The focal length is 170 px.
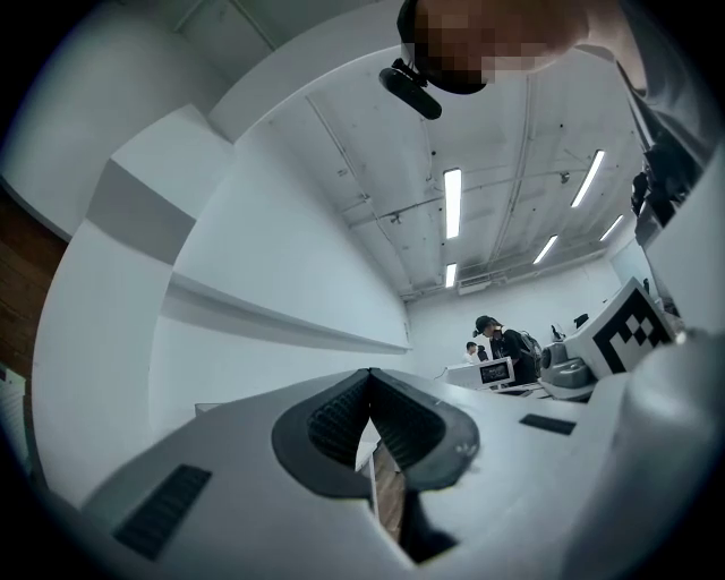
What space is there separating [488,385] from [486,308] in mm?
3768

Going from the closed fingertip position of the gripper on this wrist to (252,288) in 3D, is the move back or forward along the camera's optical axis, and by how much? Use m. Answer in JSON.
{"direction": "forward", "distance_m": 0.674}

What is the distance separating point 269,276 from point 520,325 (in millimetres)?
5559

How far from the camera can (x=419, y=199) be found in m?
2.246

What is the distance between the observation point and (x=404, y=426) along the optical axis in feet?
0.217

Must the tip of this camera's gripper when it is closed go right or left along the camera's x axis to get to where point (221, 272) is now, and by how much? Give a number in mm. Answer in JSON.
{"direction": "left", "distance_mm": 657}

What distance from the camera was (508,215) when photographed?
2.542 meters

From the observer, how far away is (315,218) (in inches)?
61.37

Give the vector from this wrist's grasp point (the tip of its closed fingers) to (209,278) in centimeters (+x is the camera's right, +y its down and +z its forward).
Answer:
(-67.1, -9.2, 46.8)

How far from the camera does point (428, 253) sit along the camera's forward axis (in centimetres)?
336.0

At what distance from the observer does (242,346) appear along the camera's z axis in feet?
2.576

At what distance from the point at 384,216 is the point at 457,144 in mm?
1371

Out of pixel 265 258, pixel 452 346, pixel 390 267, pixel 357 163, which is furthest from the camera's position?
pixel 452 346

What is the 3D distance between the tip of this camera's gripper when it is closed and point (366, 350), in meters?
2.243

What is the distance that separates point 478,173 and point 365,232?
1.952 meters

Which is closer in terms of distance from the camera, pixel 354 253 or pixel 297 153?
pixel 297 153

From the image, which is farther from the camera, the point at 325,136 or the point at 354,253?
the point at 354,253

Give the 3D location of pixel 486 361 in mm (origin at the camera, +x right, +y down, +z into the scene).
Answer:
(1109, 683, 1293)

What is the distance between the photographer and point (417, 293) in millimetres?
4686

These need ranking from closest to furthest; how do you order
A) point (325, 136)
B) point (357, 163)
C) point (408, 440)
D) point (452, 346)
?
point (408, 440) → point (325, 136) → point (357, 163) → point (452, 346)

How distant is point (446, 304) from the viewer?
4701mm

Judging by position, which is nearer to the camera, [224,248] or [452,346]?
[224,248]

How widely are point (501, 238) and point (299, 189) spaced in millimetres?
3957

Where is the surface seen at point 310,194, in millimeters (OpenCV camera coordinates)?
(-548, -947, 1569)

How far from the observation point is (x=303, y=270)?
1215mm

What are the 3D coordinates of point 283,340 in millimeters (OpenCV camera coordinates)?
(-546, 359, 1060)

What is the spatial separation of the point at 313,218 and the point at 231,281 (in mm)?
1061
